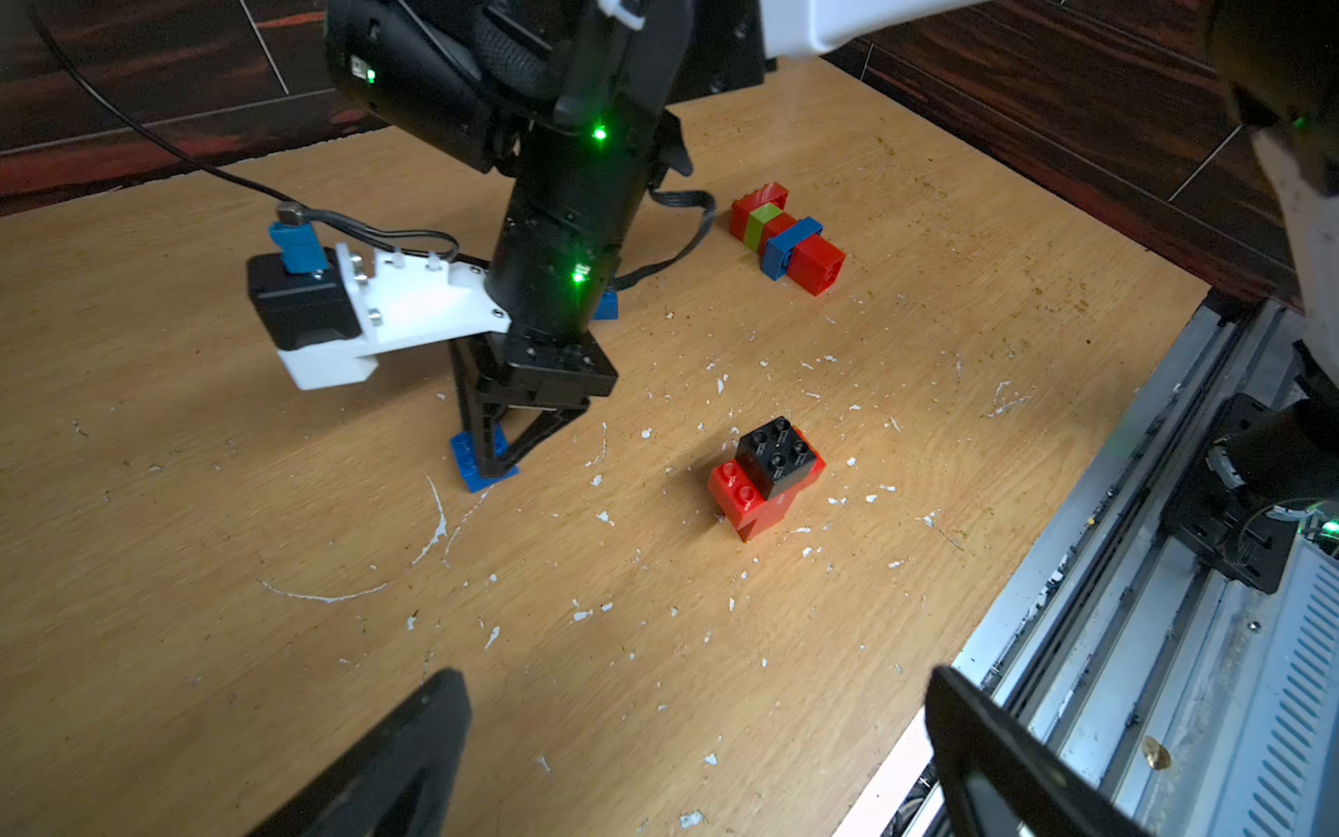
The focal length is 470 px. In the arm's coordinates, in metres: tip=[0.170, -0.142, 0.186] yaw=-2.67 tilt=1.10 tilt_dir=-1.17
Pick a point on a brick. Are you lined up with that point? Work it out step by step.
Brick: at (471, 464)
Spot straight below the gripper: (641, 745)
Offset right in the picture ≈ -0.113 m
Offset up in the picture ≈ 0.136 m
Picture right, in the arm's axes = (cos(yaw), sin(yaw)) = (cos(-2.67), sin(-2.67)) = (-0.891, -0.454)
Picture up, in the arm's axes = (-sin(yaw), cos(yaw)) = (0.454, -0.891)
Move = offset right × picture right + offset up × picture up = -0.113 × (-0.891, -0.454) + 0.136 × (0.454, -0.891) = (0.162, -0.070) m
Goal = tip + move = (0.170, -0.142) + (0.162, -0.070) = (0.332, -0.212) m
Length of the move = √(0.162² + (-0.070)²) = 0.176 m
Lined up (within 0.02 m)? 0.176 ≥ 0.02, so no
